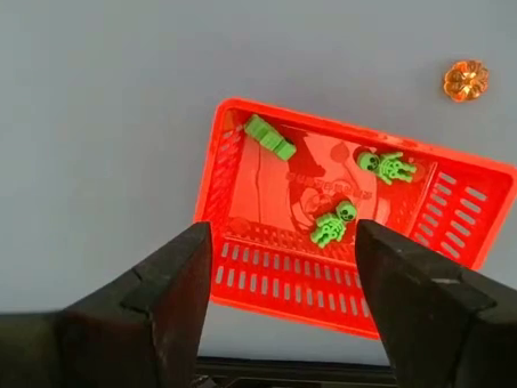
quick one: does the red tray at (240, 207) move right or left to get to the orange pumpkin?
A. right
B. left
A.
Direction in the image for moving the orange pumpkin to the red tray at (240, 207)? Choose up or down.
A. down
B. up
A.
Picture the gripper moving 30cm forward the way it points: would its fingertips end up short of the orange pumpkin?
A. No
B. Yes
A.
